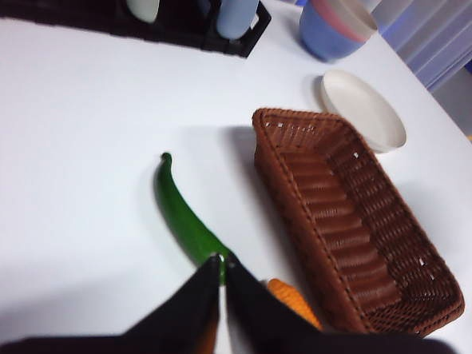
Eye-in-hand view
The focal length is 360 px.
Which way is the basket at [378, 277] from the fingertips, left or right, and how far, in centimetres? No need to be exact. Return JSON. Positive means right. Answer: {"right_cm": 19}
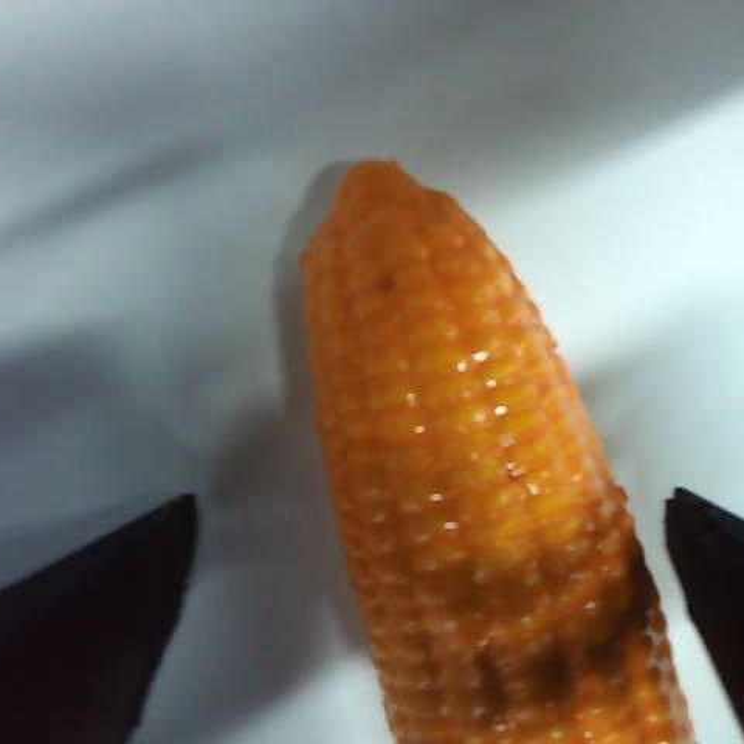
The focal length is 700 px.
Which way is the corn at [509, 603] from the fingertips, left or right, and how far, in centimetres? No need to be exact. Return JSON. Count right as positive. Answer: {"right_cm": 1}
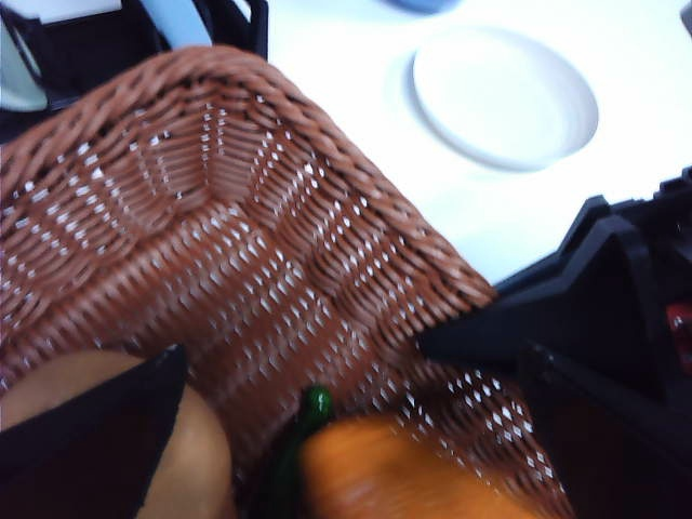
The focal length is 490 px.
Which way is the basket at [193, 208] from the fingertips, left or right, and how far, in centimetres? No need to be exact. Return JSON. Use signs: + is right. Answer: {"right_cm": -8}
